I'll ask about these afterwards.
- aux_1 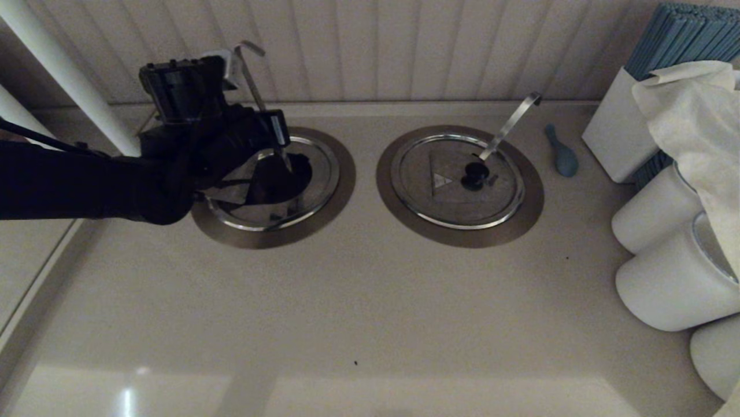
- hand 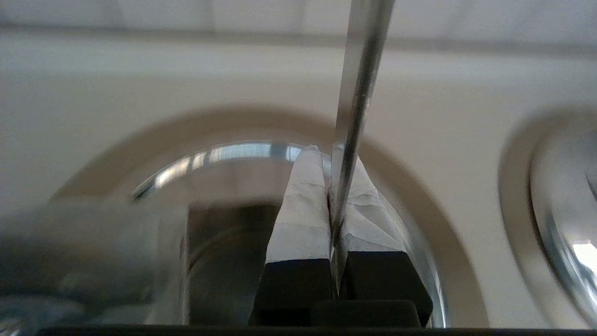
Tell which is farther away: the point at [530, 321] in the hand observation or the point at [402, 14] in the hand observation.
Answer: point at [402, 14] in the hand observation
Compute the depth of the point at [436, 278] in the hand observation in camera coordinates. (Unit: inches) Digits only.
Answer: 9.0
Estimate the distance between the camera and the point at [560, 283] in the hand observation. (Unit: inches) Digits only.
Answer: 9.5
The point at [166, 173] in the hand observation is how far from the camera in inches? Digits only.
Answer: 9.7
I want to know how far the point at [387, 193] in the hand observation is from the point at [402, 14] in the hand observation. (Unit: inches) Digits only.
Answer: 7.2
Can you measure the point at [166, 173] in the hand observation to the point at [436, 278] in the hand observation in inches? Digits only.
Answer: 9.0
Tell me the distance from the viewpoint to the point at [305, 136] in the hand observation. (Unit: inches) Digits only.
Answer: 10.9
